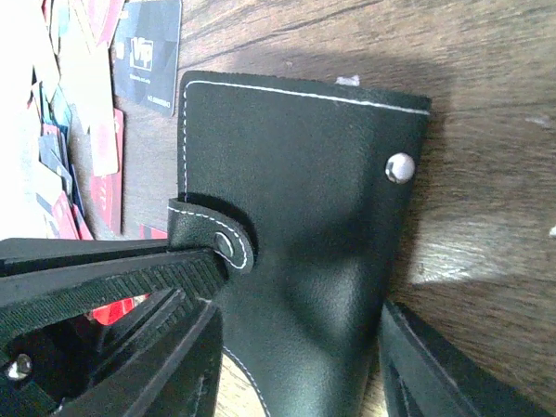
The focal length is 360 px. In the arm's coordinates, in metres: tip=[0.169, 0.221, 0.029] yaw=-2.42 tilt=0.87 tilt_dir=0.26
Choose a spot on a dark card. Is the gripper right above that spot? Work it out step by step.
Dark card: at (147, 55)
Going straight down, the gripper lands at: (312, 320)
Offset right in the image ≈ -0.135 m
Offset up in the image ≈ 0.100 m
Image right, in the arm's axes = (cos(yaw), sin(yaw)) = (cos(-2.42), sin(-2.42)) = (-0.751, -0.661)
Image up, in the arm's axes = (-sin(yaw), cos(yaw)) = (0.661, -0.751)
Move = offset right × image right + offset up × image up = -0.135 × (-0.751, -0.661) + 0.100 × (0.661, -0.751) = (0.167, 0.014) m
Target = tip + move = (0.169, 0.221) + (0.167, 0.014) = (0.336, 0.235) m
Distance to move = √(0.167² + 0.014²) = 0.168 m
Lined up (within 0.02 m)? 0.168 ≥ 0.02, so no
